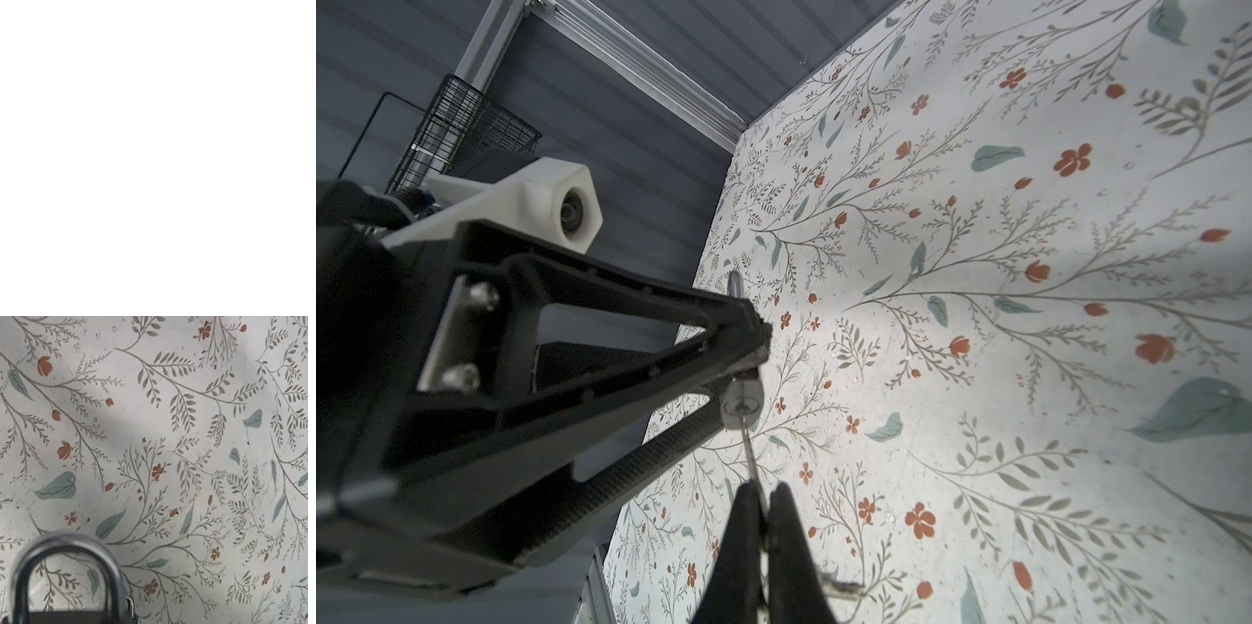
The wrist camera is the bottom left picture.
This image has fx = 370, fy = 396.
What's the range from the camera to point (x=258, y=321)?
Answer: 36.0 cm
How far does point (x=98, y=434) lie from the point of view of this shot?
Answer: 26.3 cm
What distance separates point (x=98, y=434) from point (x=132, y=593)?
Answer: 14.7 cm
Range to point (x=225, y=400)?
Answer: 35.7 cm
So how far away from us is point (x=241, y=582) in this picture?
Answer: 47.1 cm
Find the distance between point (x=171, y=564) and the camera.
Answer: 36.7 cm
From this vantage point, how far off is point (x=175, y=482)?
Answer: 33.8 cm
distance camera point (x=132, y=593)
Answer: 33.7 cm
